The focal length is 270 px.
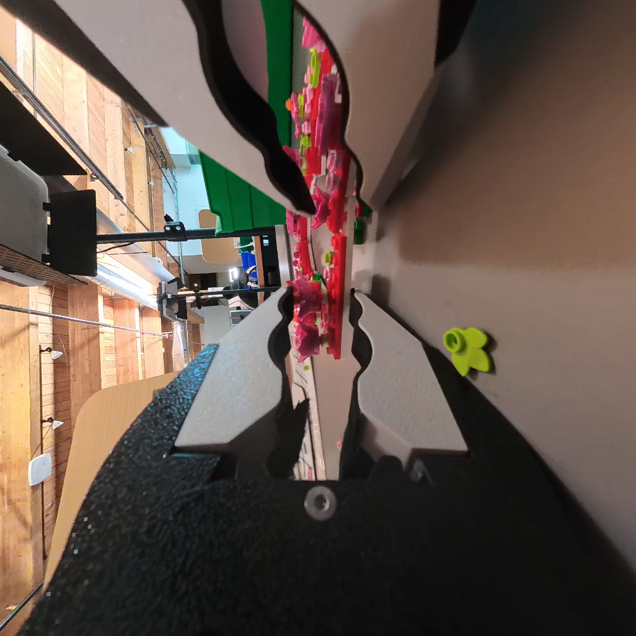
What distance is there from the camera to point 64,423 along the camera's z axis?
11.700 ft

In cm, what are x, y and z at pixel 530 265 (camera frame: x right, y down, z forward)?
(4.8, -1.2, 6.0)

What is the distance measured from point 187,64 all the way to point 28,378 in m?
3.939

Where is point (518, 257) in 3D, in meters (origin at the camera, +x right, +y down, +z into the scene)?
(0.047, -0.014, 0.063)

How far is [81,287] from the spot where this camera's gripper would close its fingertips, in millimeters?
5161

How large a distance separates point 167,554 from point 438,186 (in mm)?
111

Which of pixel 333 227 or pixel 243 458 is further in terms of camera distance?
pixel 333 227

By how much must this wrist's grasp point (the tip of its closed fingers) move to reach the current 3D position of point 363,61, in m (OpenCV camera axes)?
(0.009, -0.038, -0.097)

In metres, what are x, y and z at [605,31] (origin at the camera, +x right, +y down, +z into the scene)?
(0.048, -0.048, 0.044)

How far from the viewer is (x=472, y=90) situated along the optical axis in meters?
0.070

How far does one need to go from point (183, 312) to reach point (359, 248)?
1.886 meters

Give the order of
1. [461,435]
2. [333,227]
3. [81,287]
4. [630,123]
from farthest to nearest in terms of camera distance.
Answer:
[81,287] > [333,227] > [461,435] > [630,123]

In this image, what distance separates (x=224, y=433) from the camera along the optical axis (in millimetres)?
65

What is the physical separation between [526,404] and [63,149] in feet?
2.227

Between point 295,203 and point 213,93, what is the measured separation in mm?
44

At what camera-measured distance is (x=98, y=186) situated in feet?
15.334

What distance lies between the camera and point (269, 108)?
0.083 m

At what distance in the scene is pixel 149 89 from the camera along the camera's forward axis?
0.212 feet

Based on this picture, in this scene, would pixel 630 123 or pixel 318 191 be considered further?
pixel 318 191

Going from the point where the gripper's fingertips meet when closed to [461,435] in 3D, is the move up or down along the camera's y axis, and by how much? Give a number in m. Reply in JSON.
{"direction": "down", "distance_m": 0.044}

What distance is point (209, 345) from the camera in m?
0.093

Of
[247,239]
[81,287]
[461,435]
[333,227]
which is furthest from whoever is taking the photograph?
[81,287]

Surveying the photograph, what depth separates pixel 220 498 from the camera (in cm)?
5.0

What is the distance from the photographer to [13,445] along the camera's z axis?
2.562m

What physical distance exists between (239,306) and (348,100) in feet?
15.650

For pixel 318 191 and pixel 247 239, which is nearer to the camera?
pixel 318 191

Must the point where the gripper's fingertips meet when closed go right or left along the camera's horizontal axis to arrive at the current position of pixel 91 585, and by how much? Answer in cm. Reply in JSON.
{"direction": "left", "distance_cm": 3.5}
